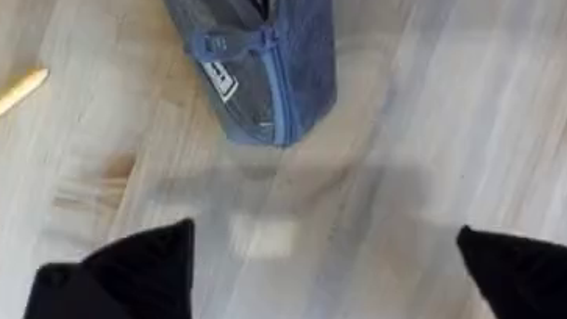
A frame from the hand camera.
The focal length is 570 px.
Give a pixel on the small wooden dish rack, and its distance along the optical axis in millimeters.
Not in the image.
the depth at pixel (527, 215)?
382 mm.
